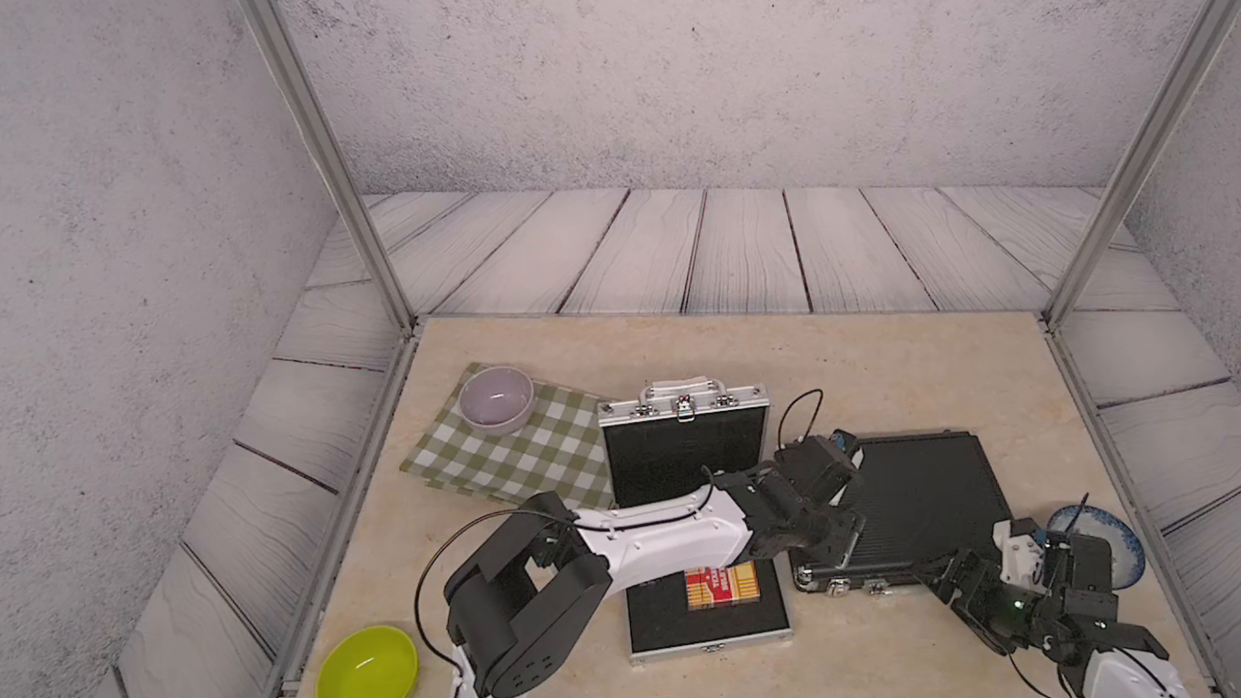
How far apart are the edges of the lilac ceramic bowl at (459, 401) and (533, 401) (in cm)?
12.2
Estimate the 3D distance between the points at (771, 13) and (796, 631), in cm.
78.6
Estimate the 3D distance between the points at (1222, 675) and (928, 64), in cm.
88.2
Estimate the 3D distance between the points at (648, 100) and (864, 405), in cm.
57.4
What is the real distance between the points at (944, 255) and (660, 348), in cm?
51.4
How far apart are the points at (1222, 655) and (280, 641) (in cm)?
123.1
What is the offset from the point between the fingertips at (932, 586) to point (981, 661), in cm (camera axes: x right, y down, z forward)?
5.1, 8.3, -2.6
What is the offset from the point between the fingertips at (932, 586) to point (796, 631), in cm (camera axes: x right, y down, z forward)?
-17.1, 5.6, -0.1
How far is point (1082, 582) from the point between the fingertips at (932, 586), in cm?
21.8
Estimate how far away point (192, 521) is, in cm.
74.4
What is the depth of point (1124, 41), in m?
0.905
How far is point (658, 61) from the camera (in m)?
0.928
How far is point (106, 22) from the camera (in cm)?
64.2
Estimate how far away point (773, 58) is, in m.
0.926
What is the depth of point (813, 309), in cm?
126.4
